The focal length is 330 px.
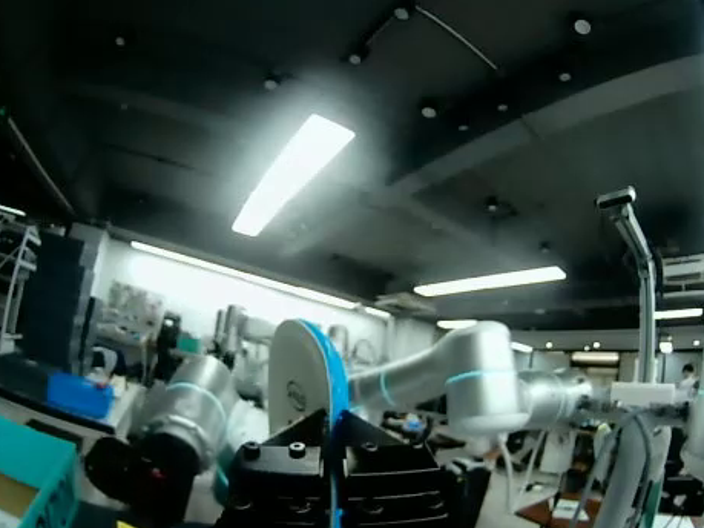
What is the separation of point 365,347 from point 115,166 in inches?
163.16

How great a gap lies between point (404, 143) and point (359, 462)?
258.5 cm

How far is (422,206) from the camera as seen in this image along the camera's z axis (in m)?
2.999

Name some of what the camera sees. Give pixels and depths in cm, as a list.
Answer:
- insole (302, 367): 12.3 cm

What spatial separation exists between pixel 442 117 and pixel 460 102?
0.202 meters

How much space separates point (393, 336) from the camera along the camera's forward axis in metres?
4.695

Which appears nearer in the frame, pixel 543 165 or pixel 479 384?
pixel 479 384

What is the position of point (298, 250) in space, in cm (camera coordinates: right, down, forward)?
(-71.3, -17.9, 429.9)

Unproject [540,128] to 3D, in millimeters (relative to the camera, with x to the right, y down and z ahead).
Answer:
(1155, -858, 1622)

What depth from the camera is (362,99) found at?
206.3 centimetres

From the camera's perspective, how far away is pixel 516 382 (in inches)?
17.85

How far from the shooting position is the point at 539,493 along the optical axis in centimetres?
221.3

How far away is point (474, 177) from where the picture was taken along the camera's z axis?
2.598m

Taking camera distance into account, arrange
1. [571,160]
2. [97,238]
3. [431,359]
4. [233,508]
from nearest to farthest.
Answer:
[233,508], [431,359], [571,160], [97,238]

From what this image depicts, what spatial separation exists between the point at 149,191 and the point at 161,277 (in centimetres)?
130.9

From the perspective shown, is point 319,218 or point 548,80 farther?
point 319,218

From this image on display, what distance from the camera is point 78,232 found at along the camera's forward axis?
365.9 cm

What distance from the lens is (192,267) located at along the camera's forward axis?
171.94 inches
